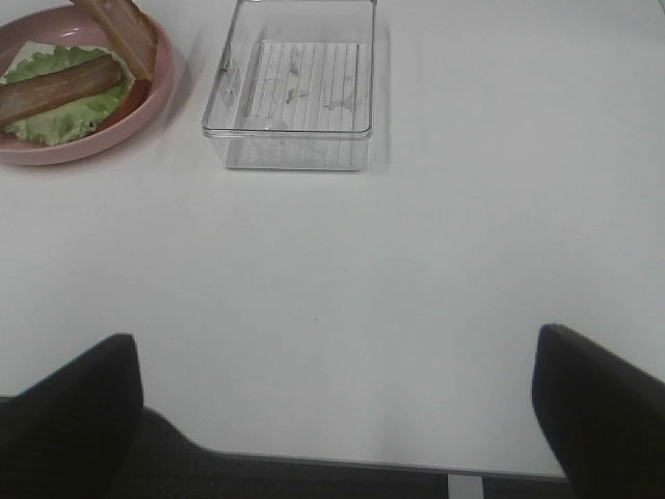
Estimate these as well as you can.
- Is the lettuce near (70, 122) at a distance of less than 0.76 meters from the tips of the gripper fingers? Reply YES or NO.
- YES
